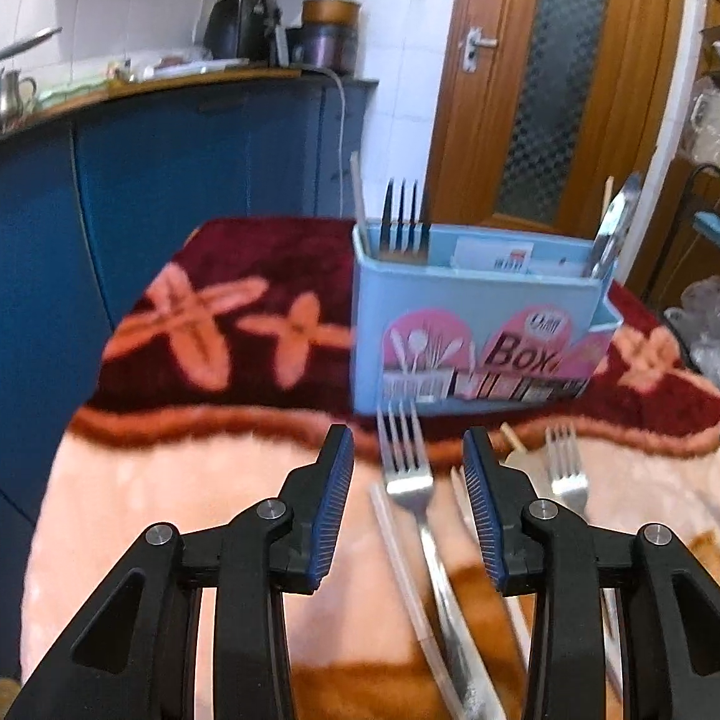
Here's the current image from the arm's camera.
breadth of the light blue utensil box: 5 inches
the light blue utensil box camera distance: 9 inches
